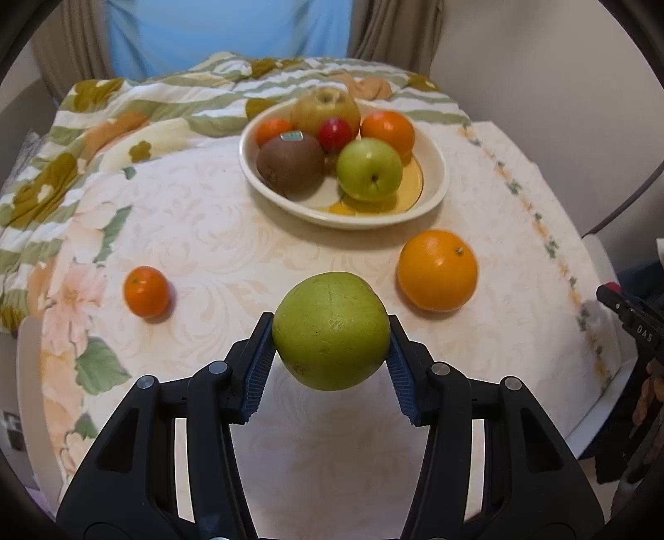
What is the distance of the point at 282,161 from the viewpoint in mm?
187

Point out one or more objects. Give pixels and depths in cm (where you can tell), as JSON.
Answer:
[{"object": "small mandarin", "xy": [146, 292], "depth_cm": 13.7}, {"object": "small red fruit", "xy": [335, 134], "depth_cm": 19.6}, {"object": "green apple", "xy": [368, 169], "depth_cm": 18.2}, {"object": "kiwi", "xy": [289, 163], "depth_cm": 18.9}, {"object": "cream bowl", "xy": [436, 187], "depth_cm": 21.1}, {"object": "striped green quilt", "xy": [125, 108]}]

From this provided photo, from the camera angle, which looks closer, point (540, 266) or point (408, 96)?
point (540, 266)

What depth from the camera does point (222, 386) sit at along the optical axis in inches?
2.57

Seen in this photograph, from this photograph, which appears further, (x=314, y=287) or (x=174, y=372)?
(x=174, y=372)

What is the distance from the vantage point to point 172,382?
6.6cm

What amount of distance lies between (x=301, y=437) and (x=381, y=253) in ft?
0.480

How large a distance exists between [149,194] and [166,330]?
15.1 centimetres

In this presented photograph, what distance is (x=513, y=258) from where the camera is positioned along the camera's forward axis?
21.2cm

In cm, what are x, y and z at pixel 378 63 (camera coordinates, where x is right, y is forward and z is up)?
(24.4, 102.2, 97.2)

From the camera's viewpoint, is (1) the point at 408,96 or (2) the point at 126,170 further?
(1) the point at 408,96

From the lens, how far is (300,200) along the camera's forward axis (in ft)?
0.699

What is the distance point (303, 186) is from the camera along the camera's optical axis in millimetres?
204

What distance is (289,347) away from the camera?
0.289ft

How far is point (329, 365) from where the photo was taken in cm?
8.4

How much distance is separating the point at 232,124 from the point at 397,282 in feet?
1.961

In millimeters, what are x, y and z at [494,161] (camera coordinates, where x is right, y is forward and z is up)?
(243, 304, 137)

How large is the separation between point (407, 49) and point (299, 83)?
32.13 inches
